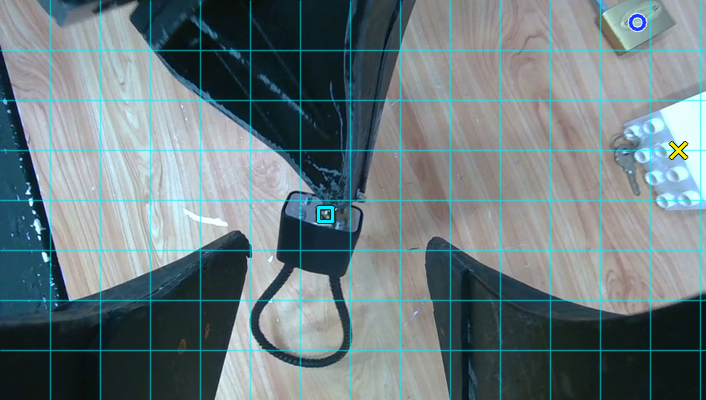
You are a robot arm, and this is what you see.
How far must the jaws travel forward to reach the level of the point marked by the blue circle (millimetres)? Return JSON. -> {"estimate_mm": 158}
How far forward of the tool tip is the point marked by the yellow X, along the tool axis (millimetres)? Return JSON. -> {"estimate_mm": 74}
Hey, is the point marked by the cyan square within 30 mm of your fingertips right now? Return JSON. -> {"estimate": true}
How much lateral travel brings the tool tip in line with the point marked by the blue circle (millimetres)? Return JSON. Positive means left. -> {"left_mm": -196}
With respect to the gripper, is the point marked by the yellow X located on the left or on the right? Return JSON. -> {"estimate": "right"}
